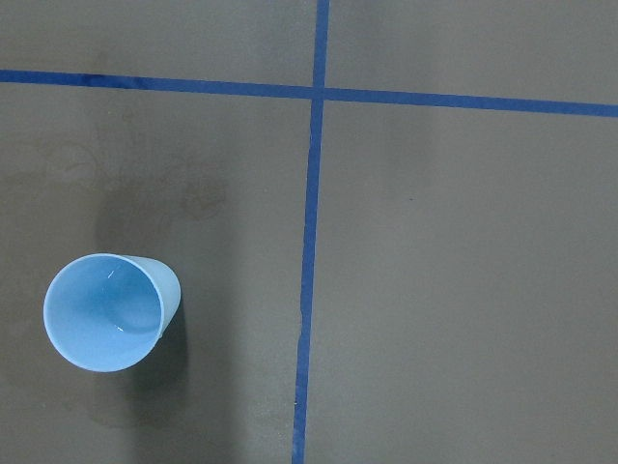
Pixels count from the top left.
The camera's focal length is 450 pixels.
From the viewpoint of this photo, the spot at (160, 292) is 12 inches away.
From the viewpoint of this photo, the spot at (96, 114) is 14 inches away.
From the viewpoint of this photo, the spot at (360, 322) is 15 inches away.
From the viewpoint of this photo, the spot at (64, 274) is 11 inches away.
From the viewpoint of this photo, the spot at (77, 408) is 15 inches away.
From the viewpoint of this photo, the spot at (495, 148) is 15 inches away.
